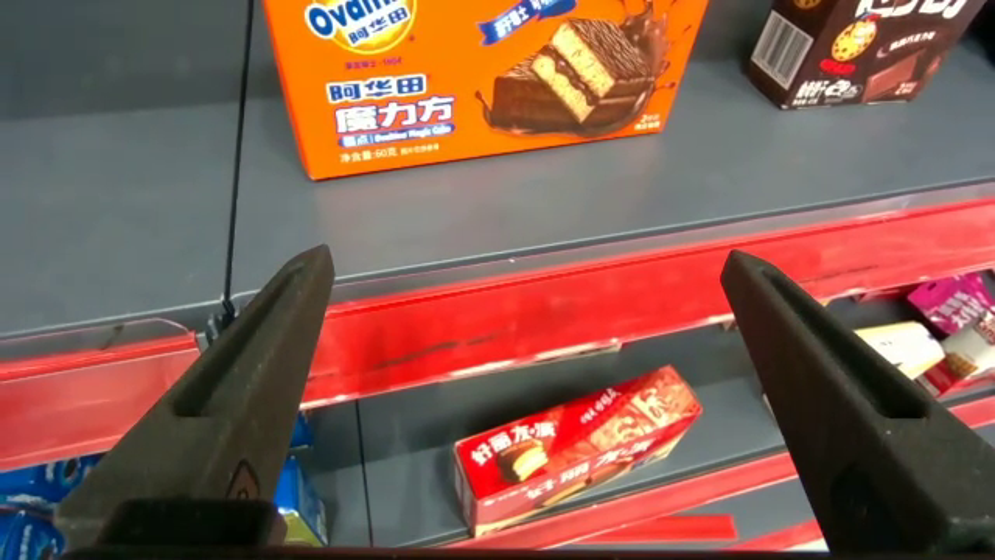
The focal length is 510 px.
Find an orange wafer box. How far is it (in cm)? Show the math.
Location: (484, 78)
Opposite edges: (283, 90), (677, 90)
Span in the image = 677 - 283 = 394 px
Real span ≈ 17.7 cm
Depth = focal length × real span / span in the image = 510 × 17.7 / 394 = 22.9 cm
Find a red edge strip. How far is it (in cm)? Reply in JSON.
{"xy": [513, 318], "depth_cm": 21.2}
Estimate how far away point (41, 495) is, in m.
0.409
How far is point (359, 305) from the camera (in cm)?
19.3
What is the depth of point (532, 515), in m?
0.521
